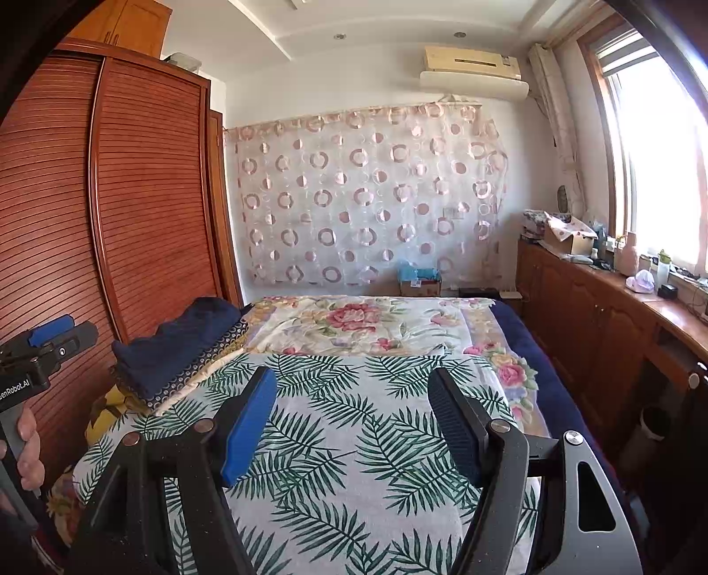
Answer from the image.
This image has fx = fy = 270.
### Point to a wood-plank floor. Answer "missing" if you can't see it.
missing

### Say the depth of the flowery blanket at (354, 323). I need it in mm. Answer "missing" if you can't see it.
That's 1233 mm.

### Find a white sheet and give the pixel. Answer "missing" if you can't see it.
(336, 442)

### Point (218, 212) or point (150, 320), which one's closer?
The nearer one is point (150, 320).

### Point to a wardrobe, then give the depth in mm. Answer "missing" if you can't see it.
(146, 199), 831 mm

